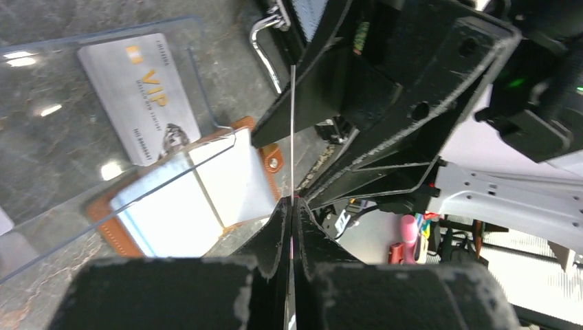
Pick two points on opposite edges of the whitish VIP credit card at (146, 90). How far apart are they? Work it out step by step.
Physical size ≈ 6.4 cm
Opposite edges: (106, 111), (178, 75)
Size in the image = √((178 - 106)² + (111 - 75)²) = 80 px
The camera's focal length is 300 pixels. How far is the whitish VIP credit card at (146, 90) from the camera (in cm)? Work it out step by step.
Depth = focal length × physical size / size in the image = 300 × 6.4 / 80 = 24.0 cm
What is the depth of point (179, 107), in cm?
25.3
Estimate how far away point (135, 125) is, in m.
0.226
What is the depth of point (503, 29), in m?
0.124
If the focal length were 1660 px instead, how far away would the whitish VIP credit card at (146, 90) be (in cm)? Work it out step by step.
Depth = focal length × physical size / size in the image = 1660 × 6.4 / 80 = 132.8 cm
